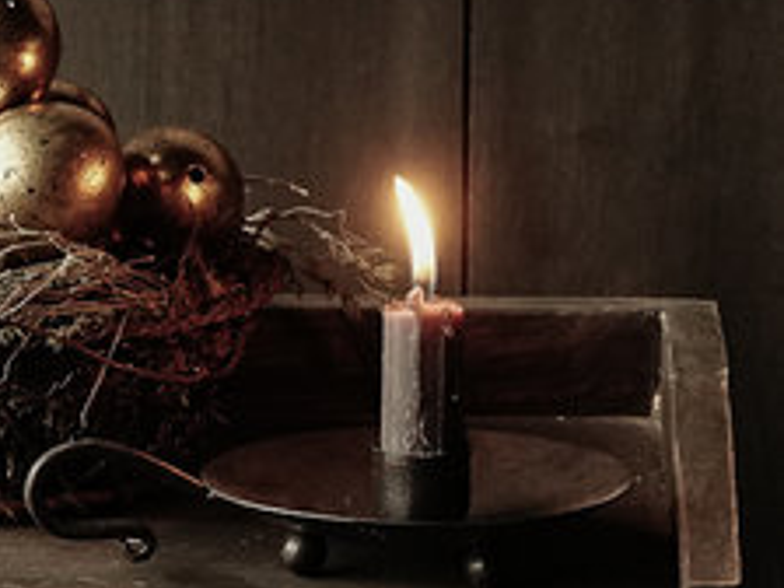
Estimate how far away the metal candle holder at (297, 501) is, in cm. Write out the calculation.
Edge pixels: (23, 493), (628, 493)
Real span ≈ 19.3 cm
Apparent span = 628 - 23 = 605 px
Focal length ≈ 6010 px
Distance = focal length × real span / apparent span = 6010 × 19.3 / 605 = 191.7 cm
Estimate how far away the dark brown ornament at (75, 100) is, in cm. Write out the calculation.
Edge pixels: (46, 93), (116, 125)
Real span ≈ 2.6 cm
Apparent span = √((116 - 46)² + (125 - 93)²) = 77 px
Distance = focal length × real span / apparent span = 6010 × 2.6 / 77 = 202.9 cm
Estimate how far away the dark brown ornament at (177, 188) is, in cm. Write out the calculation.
Edge pixels: (180, 127), (180, 249)
Real span ≈ 4.1 cm
Apparent span = 249 - 127 = 122 px
Distance = focal length × real span / apparent span = 6010 × 4.1 / 122 = 202.0 cm
